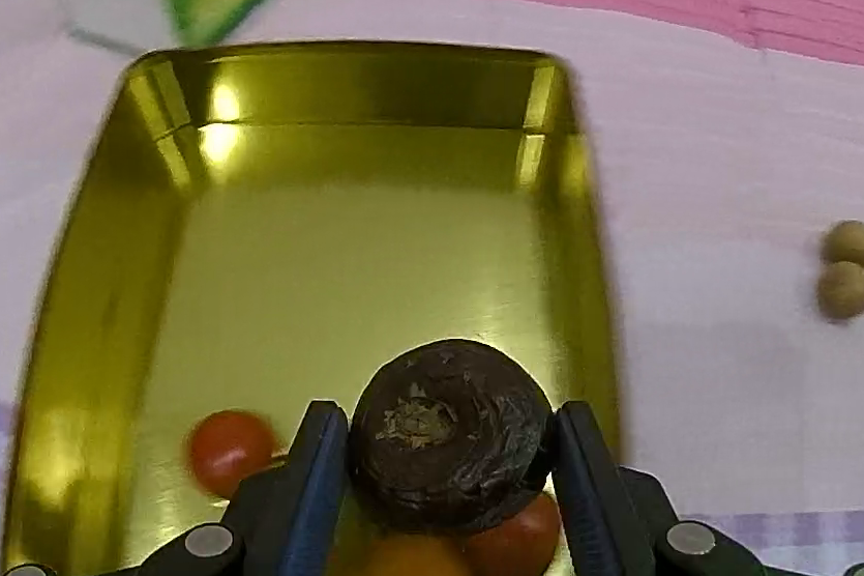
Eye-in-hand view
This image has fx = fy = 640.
Q1. Before I do anything, I need to know how wide the dark round wrinkled fruit near 451,423 is. Measure in cm. A rough figure will do. Say it as you would aloud.
A1. Three centimetres.

Q2. Depth to the dark round wrinkled fruit near 451,423, please. Measure in cm. A rough figure will do. Say it as you would aloud.
A2. Eleven centimetres.

